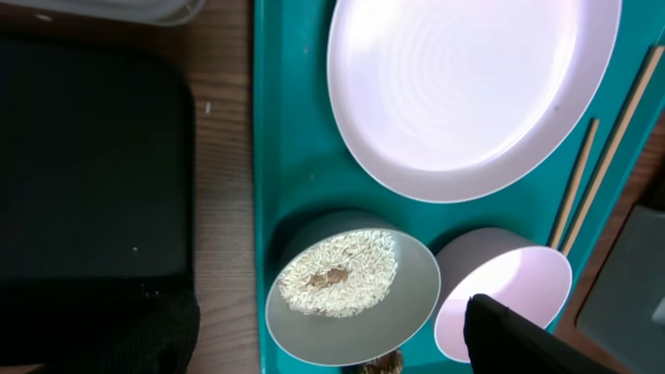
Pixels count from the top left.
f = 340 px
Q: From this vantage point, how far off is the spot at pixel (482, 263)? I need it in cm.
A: 23.5 centimetres
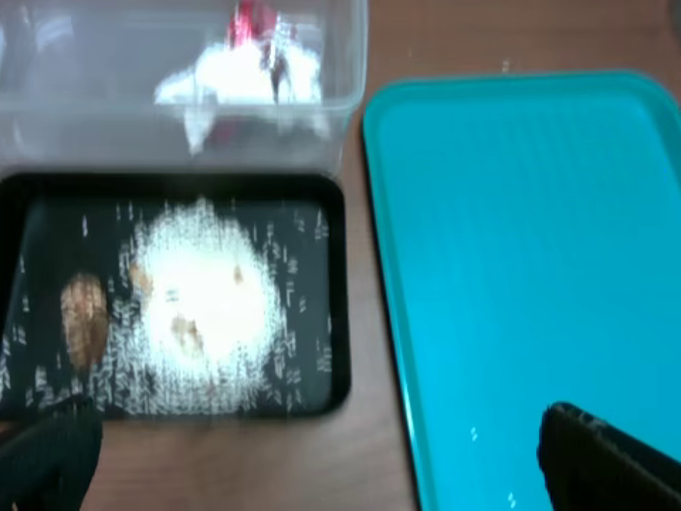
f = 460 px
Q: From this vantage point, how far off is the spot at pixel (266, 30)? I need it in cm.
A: 41.0 centimetres
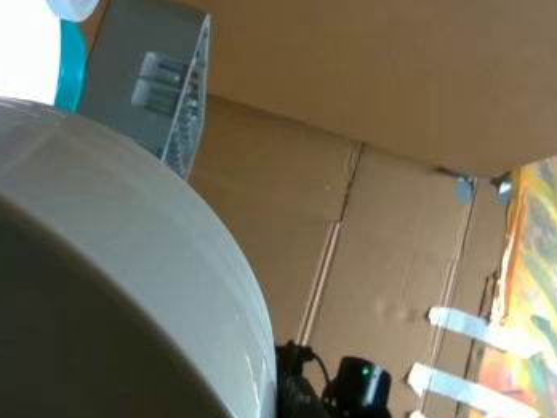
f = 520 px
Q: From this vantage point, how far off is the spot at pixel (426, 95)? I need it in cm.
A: 100.3 centimetres
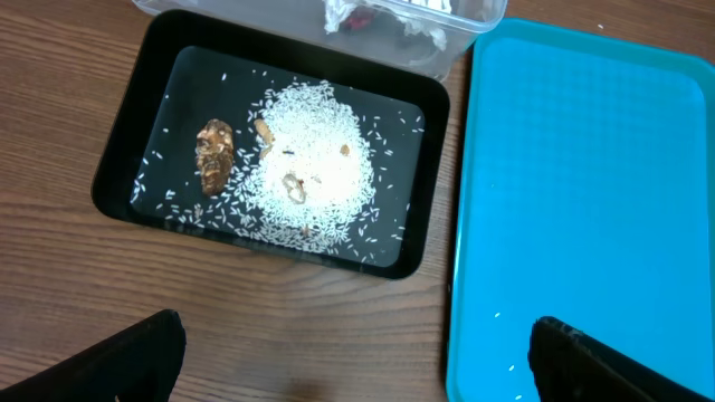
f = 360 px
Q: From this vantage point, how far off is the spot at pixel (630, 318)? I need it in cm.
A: 36.3 centimetres
